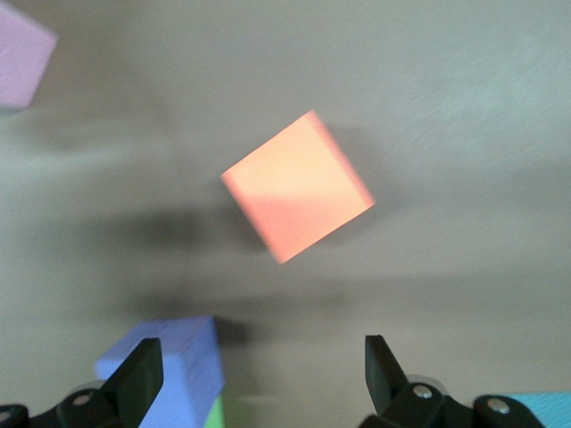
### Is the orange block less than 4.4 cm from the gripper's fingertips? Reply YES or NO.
NO

